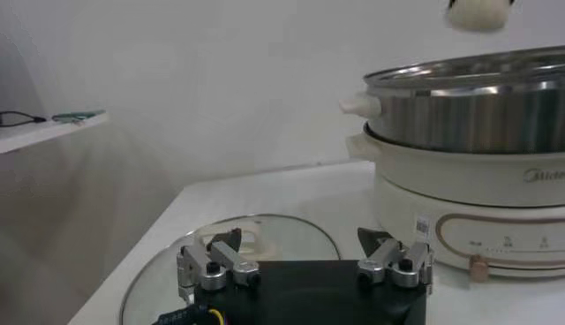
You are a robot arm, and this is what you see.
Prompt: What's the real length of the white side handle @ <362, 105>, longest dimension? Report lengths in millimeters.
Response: About 55 mm

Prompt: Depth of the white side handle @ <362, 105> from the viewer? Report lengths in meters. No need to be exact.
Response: About 0.36 m

